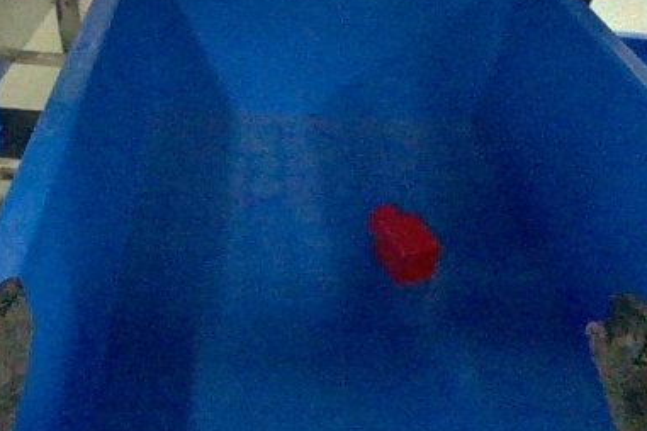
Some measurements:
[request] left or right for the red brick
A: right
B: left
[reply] A
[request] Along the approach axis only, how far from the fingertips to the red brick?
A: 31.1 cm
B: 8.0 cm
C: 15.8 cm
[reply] A
